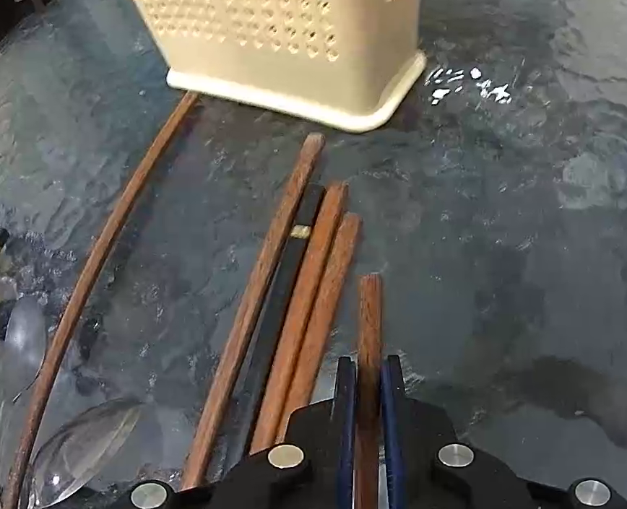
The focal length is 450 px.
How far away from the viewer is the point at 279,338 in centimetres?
14.6

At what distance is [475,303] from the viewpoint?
0.140m

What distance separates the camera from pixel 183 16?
0.596 feet

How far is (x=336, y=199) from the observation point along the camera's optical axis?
16.3 cm

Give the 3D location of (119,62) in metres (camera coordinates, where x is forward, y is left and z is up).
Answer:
(0.265, 0.136, 0.130)

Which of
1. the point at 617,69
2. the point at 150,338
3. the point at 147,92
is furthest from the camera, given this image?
the point at 147,92

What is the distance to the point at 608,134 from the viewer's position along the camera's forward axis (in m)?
0.164

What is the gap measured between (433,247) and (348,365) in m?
0.061

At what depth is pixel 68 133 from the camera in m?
0.236

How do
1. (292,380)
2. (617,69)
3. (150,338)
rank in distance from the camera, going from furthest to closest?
(617,69)
(150,338)
(292,380)

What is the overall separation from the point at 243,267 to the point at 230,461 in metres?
0.070

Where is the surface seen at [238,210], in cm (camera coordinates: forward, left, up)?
(17.7, 3.1, 1.8)

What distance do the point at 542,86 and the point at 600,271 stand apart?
101mm

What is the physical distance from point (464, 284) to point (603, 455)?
0.075 m

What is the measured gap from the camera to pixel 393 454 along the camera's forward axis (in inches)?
3.20

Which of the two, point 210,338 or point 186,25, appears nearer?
point 210,338

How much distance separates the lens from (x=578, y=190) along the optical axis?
0.502 ft

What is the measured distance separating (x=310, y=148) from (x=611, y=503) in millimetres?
164

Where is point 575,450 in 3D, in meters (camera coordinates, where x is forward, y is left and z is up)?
(0.110, -0.079, -0.061)

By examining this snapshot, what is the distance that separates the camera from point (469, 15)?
0.223 meters

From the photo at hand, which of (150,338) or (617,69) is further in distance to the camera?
(617,69)

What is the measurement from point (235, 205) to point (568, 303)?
132mm

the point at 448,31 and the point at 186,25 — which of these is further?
the point at 448,31
